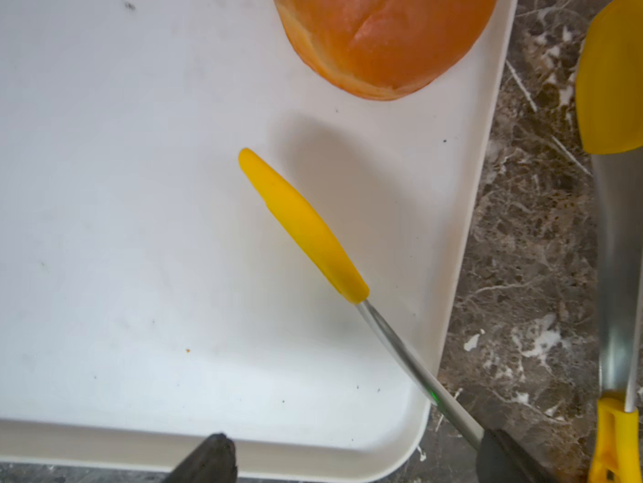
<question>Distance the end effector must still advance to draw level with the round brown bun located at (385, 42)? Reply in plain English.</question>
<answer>The remaining forward travel before the fingers are even with the round brown bun located at (385, 42) is 74 millimetres.</answer>
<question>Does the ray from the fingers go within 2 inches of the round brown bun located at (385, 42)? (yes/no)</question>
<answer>no</answer>
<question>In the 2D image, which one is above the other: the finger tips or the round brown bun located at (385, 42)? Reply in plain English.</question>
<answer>In the 2D image, the round brown bun located at (385, 42) is above the finger tips.</answer>
